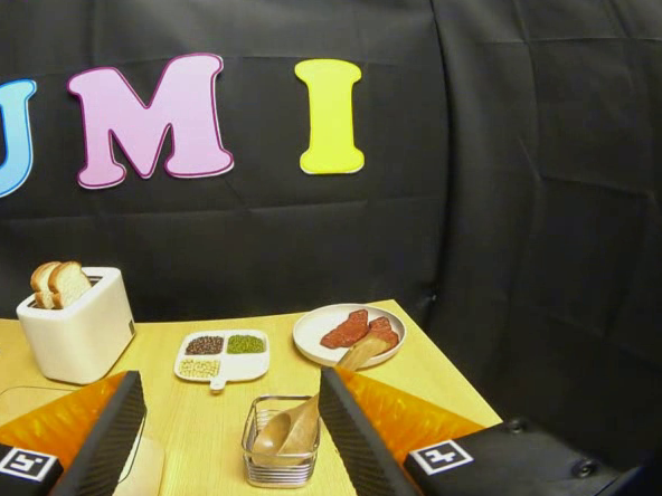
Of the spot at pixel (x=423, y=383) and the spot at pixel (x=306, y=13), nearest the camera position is the spot at pixel (x=423, y=383).
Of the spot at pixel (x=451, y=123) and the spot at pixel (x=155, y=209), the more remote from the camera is the spot at pixel (x=451, y=123).
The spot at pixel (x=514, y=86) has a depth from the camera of 797 millimetres.
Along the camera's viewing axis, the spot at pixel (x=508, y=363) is 890 millimetres out.
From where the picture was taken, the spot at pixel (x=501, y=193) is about 880 millimetres away.
